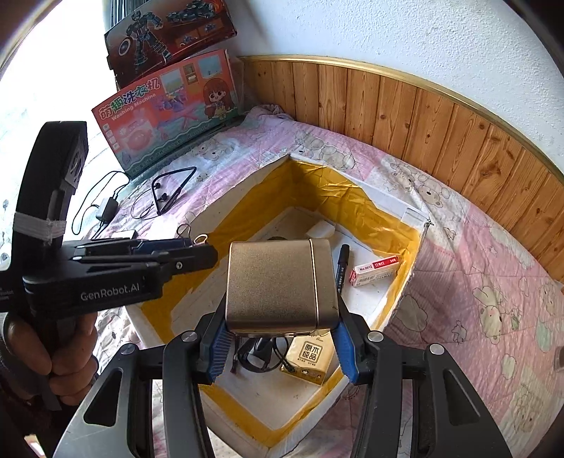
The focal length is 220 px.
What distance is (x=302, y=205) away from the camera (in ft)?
1.23

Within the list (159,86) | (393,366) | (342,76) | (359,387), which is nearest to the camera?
(393,366)

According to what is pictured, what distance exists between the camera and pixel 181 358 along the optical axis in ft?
0.21

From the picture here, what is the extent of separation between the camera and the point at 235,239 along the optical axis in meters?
0.32

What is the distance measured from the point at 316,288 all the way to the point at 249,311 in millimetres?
31

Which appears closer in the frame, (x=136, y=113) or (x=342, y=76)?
(x=342, y=76)

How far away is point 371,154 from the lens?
0.48 meters

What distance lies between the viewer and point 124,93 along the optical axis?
1.280ft

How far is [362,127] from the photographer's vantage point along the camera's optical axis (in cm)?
49.4

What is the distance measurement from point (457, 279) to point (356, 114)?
0.46 metres

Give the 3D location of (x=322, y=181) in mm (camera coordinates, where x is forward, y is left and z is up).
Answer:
(305, -58, 83)

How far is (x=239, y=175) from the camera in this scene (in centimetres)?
47.3

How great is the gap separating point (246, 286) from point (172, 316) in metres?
0.25

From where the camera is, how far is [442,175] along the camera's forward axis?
0.41m

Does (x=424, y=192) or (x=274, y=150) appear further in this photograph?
(x=274, y=150)

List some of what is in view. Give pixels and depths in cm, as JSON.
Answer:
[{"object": "gold tin", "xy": [280, 287], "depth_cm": 9.6}]

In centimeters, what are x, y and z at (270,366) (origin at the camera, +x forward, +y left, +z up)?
(22.1, 1.3, -14.9)

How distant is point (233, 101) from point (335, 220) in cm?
63.4
